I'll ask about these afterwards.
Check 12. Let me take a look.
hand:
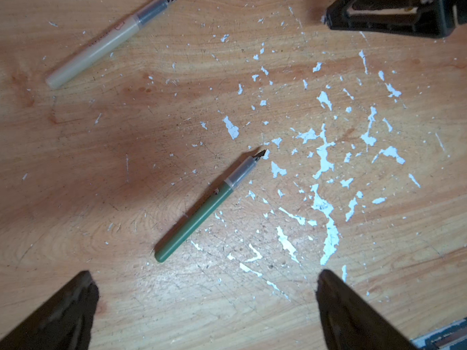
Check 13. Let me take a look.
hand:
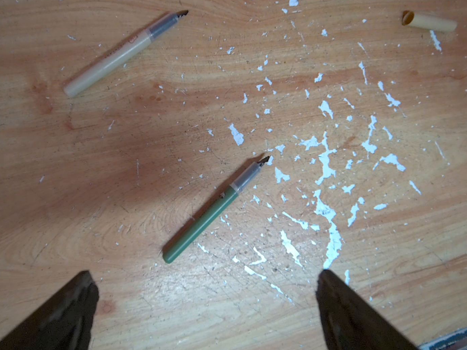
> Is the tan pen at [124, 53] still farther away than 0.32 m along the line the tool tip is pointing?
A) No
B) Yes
A) No
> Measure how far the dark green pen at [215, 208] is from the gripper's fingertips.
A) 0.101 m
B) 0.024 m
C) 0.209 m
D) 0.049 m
A) 0.101 m
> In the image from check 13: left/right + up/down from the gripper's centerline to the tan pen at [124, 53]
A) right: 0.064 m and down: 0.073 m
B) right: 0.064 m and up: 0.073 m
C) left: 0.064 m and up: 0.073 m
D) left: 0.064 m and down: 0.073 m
C) left: 0.064 m and up: 0.073 m
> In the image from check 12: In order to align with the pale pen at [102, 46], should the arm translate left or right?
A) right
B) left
B) left
